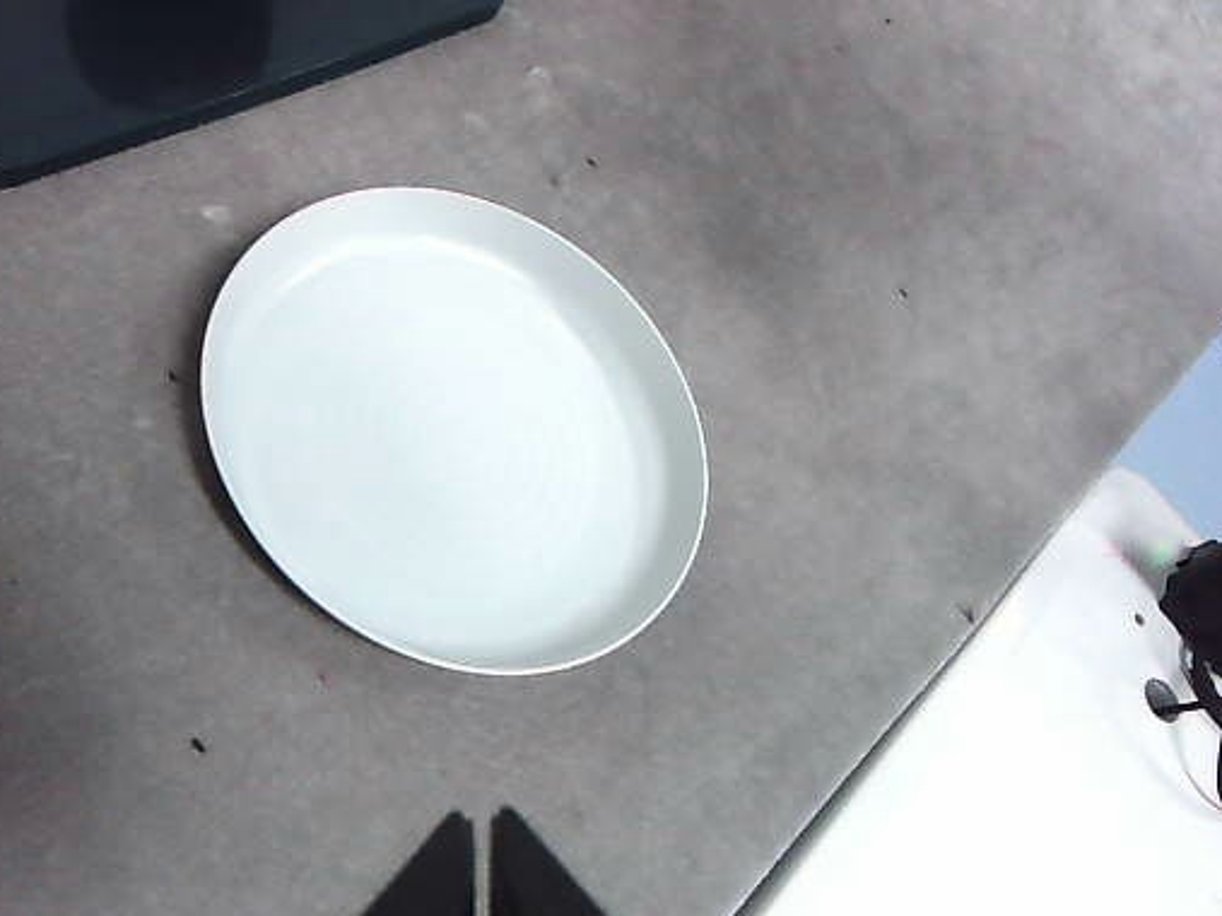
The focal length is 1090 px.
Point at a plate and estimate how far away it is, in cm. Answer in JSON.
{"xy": [456, 444], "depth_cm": 38.9}
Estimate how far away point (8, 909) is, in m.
0.287
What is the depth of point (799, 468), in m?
0.456
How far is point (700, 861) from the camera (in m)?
0.371
